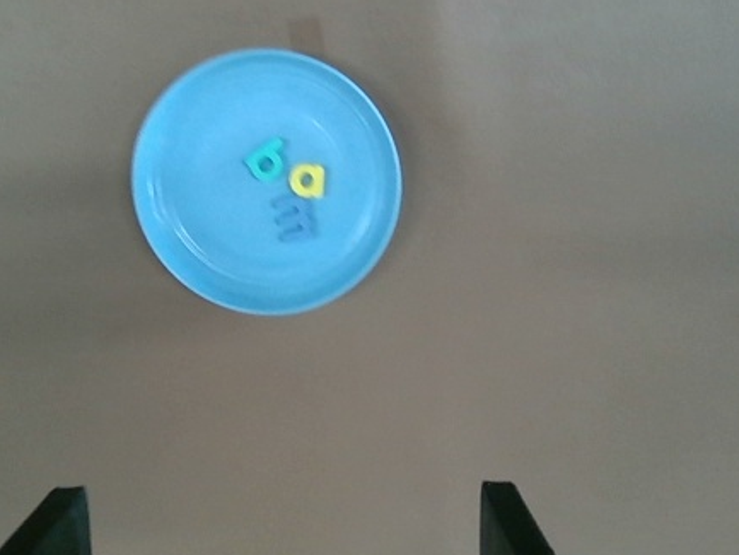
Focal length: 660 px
I want to know how far the blue plate at [186, 221] is from the camera.

50.1 centimeters.

How far does the blue plate at [186, 221] sit from the spot at pixel [729, 134]?

The distance is about 42.6 centimeters.

How far is the spot at pixel [729, 134] from where the picture was taken?

Its depth is about 52.3 centimeters.

Range to the spot at pixel [345, 0]?

It's 47.1 centimeters away.

Is the spot at pixel [248, 472] less than 99 centimeters out from the lens?

Yes

depth of the spot at pixel [197, 299]

I'd say 52.9 centimeters.

How much distance separates the camera from the spot at pixel [622, 325]?

The depth is 56.4 centimeters.

